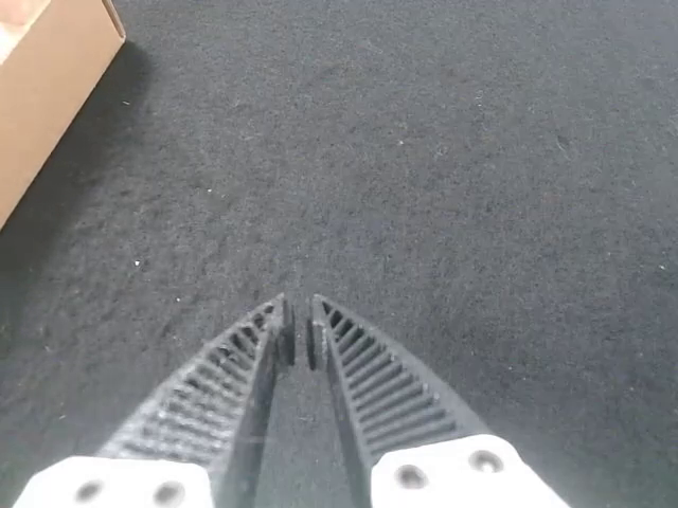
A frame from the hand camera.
camera-nearest of the spot at (628, 94) and the spot at (471, 247) ... spot at (471, 247)
camera-nearest of the spot at (128, 445) and the spot at (194, 109) ... spot at (128, 445)
camera-nearest of the spot at (539, 121) and the spot at (84, 307) ... spot at (84, 307)
the spot at (194, 109) / the spot at (84, 307) distance (cm) ... 10.8
estimated 3D distance, the spot at (128, 445) to the spot at (628, 94) (cm) ... 25.5
